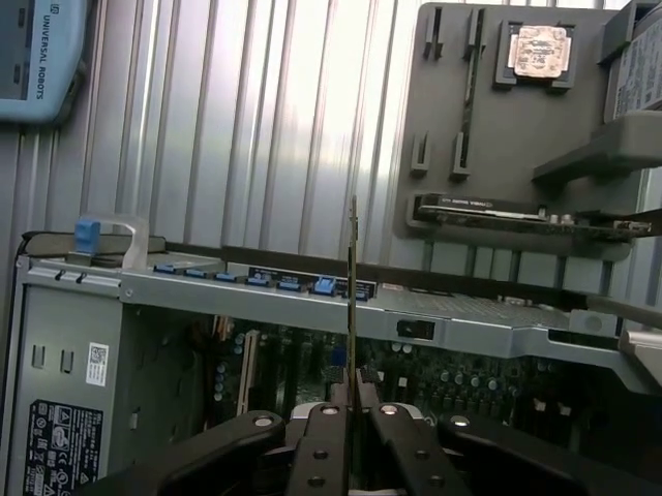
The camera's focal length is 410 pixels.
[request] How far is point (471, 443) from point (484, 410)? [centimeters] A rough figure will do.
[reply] The straight-line distance between point (471, 443) and point (484, 410) is 30 centimeters.
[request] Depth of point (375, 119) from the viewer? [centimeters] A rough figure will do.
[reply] The camera sees point (375, 119) at a depth of 38 centimeters.
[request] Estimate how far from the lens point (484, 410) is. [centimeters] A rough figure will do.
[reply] The distance from the camera to point (484, 410) comes out to 36 centimeters.
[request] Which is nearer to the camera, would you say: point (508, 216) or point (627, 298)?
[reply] When point (508, 216) and point (627, 298) are compared by distance to the camera, the closer is point (508, 216).
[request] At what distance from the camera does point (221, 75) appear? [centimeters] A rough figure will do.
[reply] The z-distance from the camera to point (221, 75) is 40 centimeters.
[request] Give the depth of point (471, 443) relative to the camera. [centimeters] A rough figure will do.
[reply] The depth of point (471, 443) is 9 centimeters.
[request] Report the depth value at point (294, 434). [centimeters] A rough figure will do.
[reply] The distance from the camera to point (294, 434) comes out to 10 centimeters.
